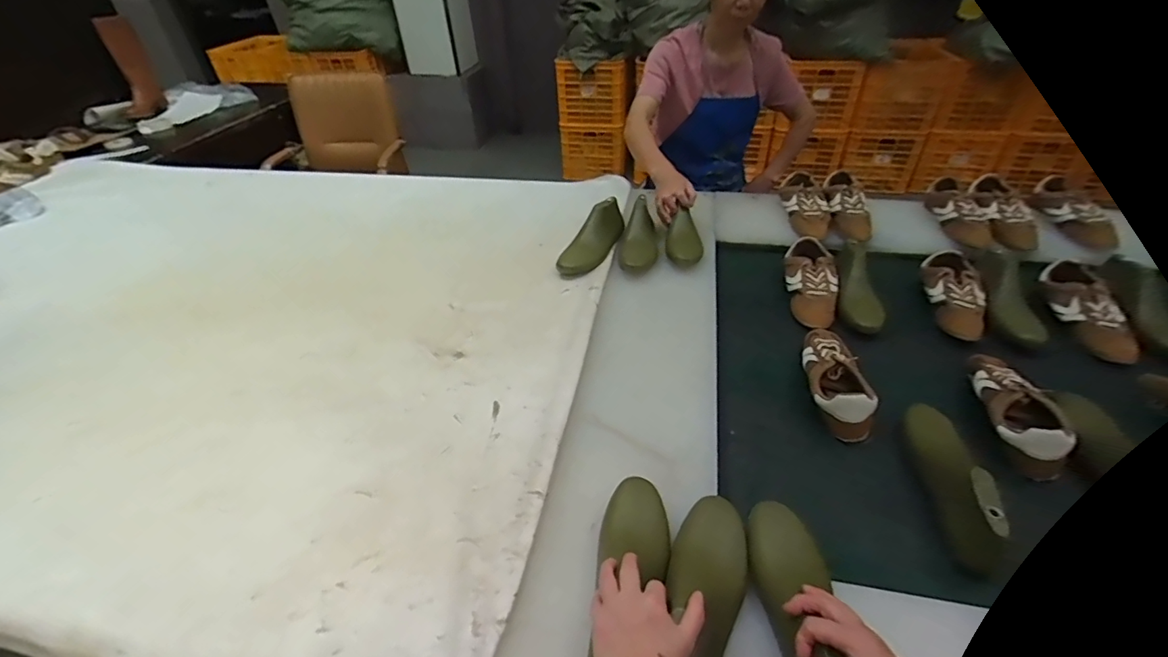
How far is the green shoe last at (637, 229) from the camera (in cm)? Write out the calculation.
Opposite edges: (646, 196), (619, 265)
True span across the line of sight: about 17.2 cm
Span in pixels = sqrt((646 - 619)^2 + (265 - 196)^2) = 74 px
Focal length: about 500 px
Distance from the camera = focal length * true span / span in pixels = 500 * 17.2 / 74 = 116.2 cm
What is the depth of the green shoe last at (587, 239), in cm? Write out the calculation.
Opposite edges: (616, 198), (562, 277)
True span across the line of sight: about 22.3 cm
Span in pixels = sqrt((616 - 562)^2 + (277 - 198)^2) = 96 px
Distance from the camera = focal length * true span / span in pixels = 500 * 22.3 / 96 = 116.1 cm
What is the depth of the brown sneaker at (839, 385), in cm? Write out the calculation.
Opposite edges: (809, 332), (867, 438)
True span across the line of sight: about 21.5 cm
Span in pixels = sqrt((867 - 809)^2 + (438 - 332)^2) = 121 px
Distance from the camera = focal length * true span / span in pixels = 500 * 21.5 / 121 = 88.8 cm
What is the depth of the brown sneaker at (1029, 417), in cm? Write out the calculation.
Opposite edges: (983, 354), (1054, 479)
True span across the line of sight: about 23.8 cm
Span in pixels = sqrt((1054 - 983)^2 + (479 - 354)^2) = 144 px
Distance from the camera = focal length * true span / span in pixels = 500 * 23.8 / 144 = 82.6 cm
